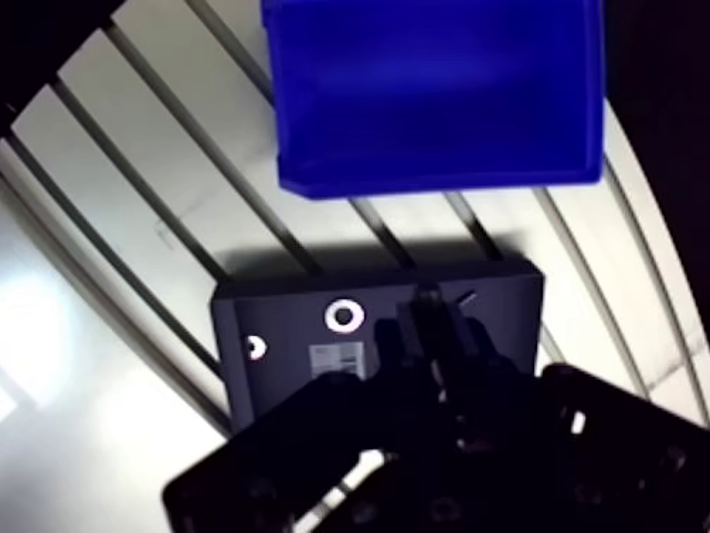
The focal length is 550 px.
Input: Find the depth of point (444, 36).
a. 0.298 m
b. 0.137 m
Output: a.
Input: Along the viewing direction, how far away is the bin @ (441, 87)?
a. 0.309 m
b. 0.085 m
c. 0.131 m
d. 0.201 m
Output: a.
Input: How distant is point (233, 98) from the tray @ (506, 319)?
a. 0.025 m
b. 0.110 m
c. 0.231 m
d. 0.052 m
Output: c.
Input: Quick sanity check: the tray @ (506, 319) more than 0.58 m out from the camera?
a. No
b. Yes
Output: a.
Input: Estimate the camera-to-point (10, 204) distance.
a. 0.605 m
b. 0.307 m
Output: b.
